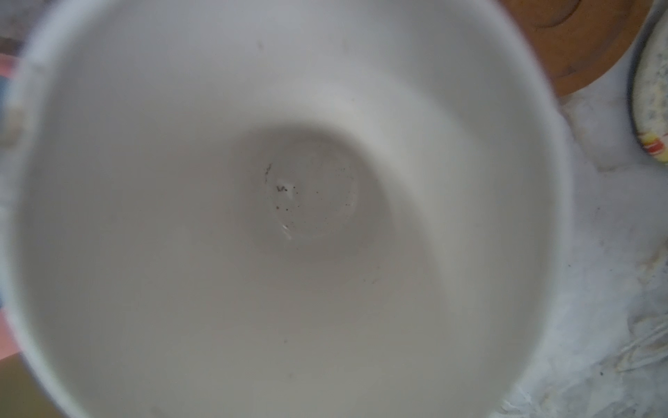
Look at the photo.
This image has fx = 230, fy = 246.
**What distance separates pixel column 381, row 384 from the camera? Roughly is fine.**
7 cm

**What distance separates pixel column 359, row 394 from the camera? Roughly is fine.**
7 cm

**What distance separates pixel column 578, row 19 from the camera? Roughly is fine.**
12 cm

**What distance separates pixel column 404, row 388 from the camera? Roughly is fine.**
7 cm

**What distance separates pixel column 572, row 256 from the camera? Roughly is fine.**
15 cm

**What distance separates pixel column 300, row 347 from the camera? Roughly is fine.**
8 cm

